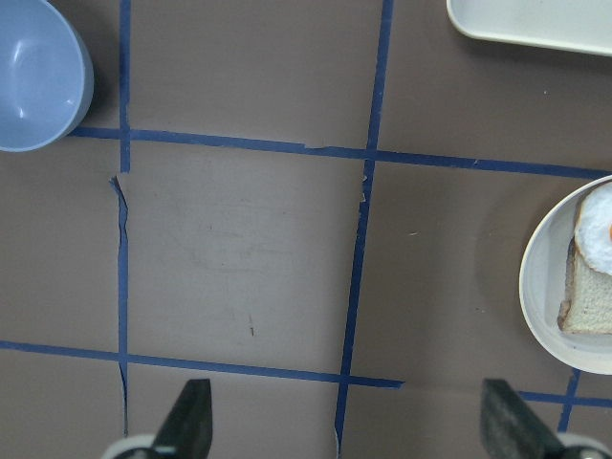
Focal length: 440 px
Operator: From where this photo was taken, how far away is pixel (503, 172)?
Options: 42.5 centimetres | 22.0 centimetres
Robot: 42.5 centimetres
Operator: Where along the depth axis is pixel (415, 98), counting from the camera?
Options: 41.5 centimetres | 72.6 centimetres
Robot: 41.5 centimetres
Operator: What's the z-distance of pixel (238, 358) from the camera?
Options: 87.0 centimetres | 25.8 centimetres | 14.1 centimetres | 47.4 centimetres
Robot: 47.4 centimetres
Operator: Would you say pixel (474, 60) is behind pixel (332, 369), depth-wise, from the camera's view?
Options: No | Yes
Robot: No
